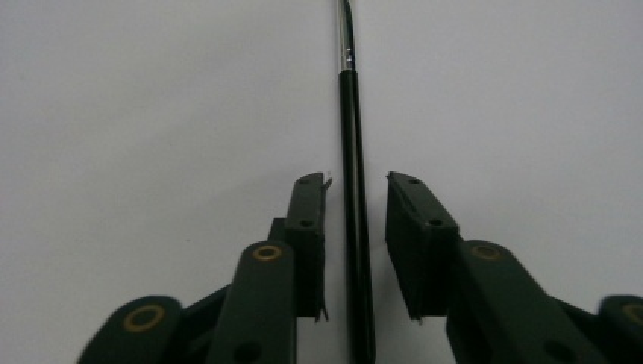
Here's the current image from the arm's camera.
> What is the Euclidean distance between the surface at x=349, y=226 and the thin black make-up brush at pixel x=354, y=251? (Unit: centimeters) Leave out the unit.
0.8
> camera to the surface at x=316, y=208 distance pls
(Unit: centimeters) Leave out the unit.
7.9
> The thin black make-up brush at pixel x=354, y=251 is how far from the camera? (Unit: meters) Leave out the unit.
0.110
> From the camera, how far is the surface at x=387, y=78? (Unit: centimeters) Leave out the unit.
13.1
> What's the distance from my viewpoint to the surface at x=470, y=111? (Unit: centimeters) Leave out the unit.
12.7
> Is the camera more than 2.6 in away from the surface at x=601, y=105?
yep
